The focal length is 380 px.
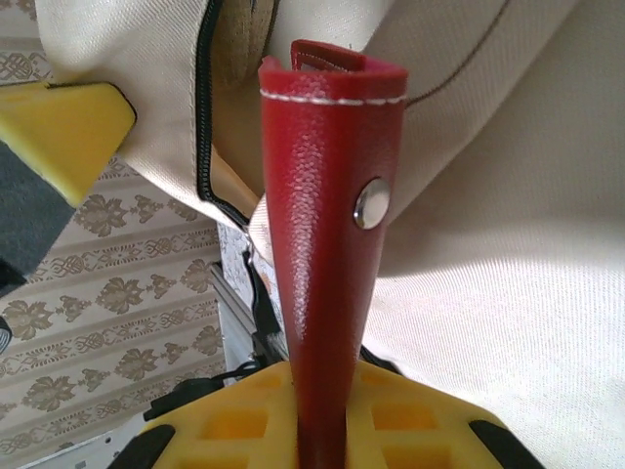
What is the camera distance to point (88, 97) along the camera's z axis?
0.403ft

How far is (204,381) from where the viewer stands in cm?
41.1

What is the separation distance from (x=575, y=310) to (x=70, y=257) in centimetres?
65.1

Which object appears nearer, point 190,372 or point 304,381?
point 304,381

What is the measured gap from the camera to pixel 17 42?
477 mm

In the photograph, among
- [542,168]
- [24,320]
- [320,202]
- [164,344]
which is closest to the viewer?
[320,202]

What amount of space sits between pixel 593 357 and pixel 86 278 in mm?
662

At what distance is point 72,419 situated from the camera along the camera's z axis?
0.654 m

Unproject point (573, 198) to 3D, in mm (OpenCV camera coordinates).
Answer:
(73, -10, 106)

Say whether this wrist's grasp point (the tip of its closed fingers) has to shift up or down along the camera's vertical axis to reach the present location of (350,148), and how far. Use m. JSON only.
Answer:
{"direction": "up", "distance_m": 0.046}

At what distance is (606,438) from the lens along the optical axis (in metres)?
0.125

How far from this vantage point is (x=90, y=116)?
123 mm

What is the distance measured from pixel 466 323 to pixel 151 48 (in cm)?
15.5

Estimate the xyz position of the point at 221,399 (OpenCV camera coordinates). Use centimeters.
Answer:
(-1.8, 3.1, 7.2)

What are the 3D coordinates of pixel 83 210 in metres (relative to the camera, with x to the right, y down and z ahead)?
(-0.349, -0.036, 0.570)

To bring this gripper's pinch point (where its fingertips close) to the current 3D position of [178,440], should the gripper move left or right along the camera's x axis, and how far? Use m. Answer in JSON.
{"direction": "left", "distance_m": 0.023}

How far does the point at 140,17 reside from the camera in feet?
0.395

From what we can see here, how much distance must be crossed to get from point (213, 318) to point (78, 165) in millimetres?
654

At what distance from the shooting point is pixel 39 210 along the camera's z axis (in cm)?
12.0

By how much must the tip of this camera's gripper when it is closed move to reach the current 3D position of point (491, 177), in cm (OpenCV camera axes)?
(5.7, -5.4, 3.2)

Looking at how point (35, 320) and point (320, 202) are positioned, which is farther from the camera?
point (35, 320)

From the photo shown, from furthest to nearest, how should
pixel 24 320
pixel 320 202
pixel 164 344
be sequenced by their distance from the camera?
1. pixel 164 344
2. pixel 24 320
3. pixel 320 202

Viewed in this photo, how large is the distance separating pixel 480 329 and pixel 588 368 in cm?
3.7

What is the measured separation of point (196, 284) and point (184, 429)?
2.197 feet

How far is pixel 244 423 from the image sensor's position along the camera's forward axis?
7.1 cm

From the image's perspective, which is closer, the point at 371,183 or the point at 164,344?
the point at 371,183

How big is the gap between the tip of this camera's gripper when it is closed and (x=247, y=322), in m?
0.494
